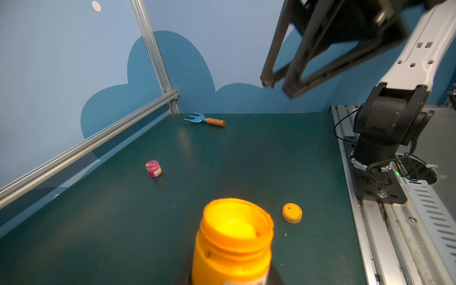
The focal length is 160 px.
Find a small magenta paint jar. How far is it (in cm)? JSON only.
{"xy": [152, 166], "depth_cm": 41.9}
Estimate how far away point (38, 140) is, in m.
0.42
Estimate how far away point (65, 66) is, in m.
0.45
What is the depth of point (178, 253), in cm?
26.9
